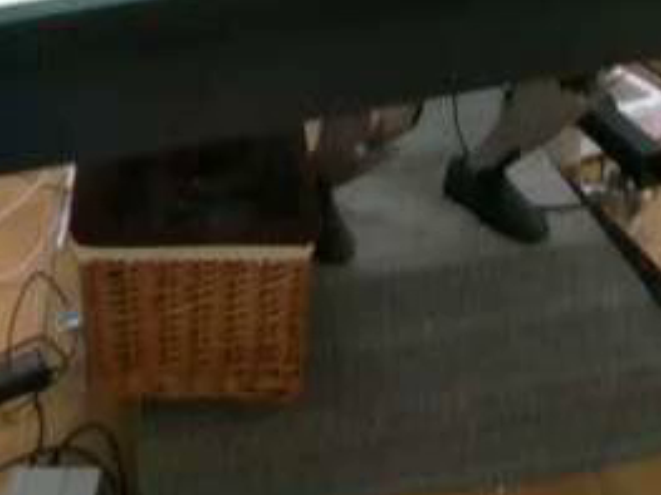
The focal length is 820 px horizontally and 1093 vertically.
The straight-line distance between the surface at 476,493 and the surface at 596,453 is 172mm.
The straight-line distance between the surface at 380,224 and the surface at 511,435 is 376mm.
The straight-line distance between the surface at 232,224 and the surface at 290,443 is 234mm.
The camera sees the surface at 232,224 at a depth of 1012mm.
Looking at the surface at 380,224 and the surface at 423,418, what sits nearer the lens is the surface at 423,418.
